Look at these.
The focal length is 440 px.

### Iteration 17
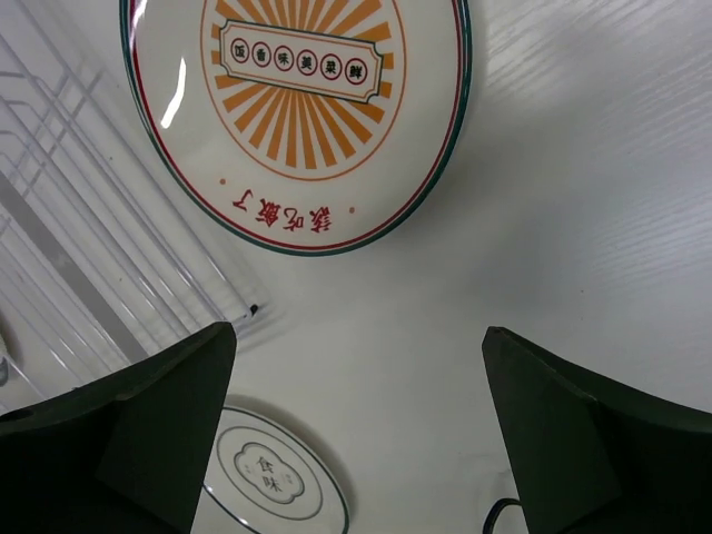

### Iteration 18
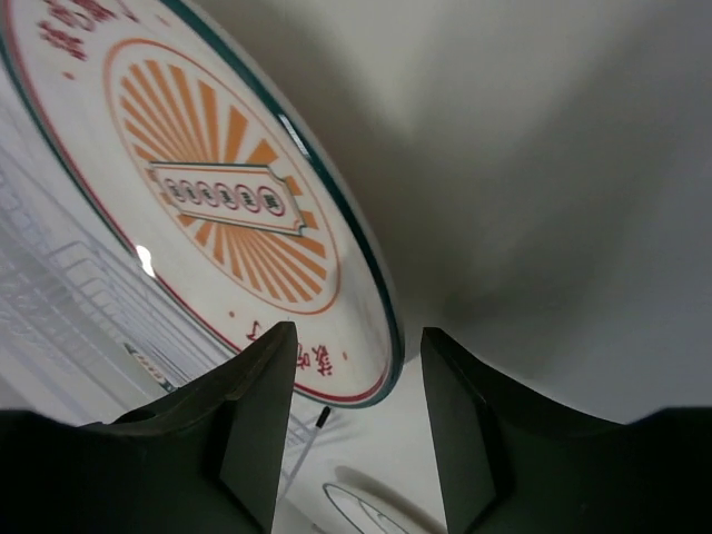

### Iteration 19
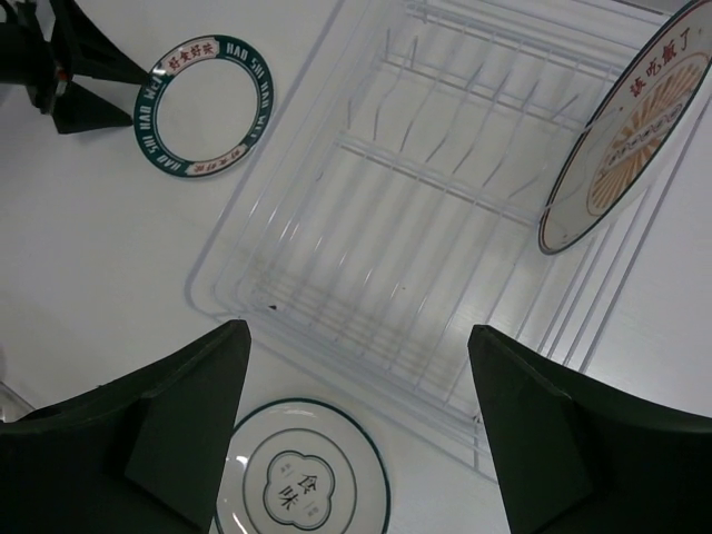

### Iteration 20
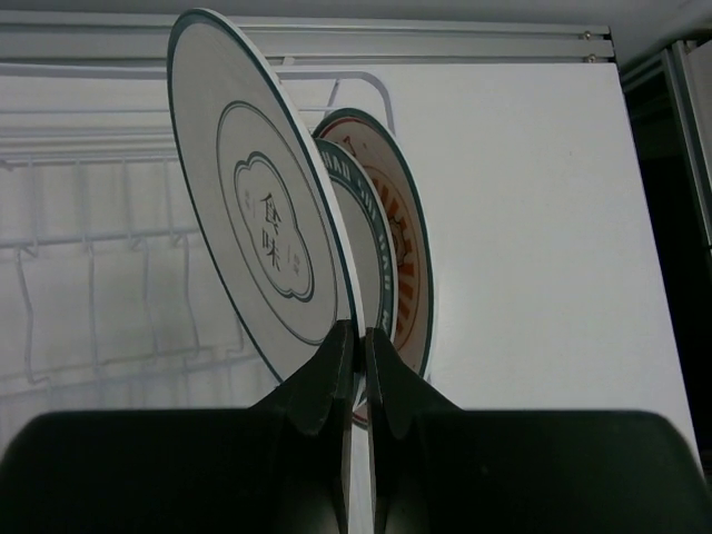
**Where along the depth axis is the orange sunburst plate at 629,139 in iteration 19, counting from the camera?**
Somewhere near 32.2 cm.

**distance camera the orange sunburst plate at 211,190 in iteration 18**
I'd say 18.4 cm.

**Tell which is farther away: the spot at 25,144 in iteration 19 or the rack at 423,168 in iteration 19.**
That would be the spot at 25,144 in iteration 19.

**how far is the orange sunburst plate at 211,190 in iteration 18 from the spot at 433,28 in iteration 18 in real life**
I get 12.4 cm.

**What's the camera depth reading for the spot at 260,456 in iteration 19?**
About 44.1 cm from the camera.

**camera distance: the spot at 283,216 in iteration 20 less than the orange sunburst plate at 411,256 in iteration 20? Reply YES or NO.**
YES

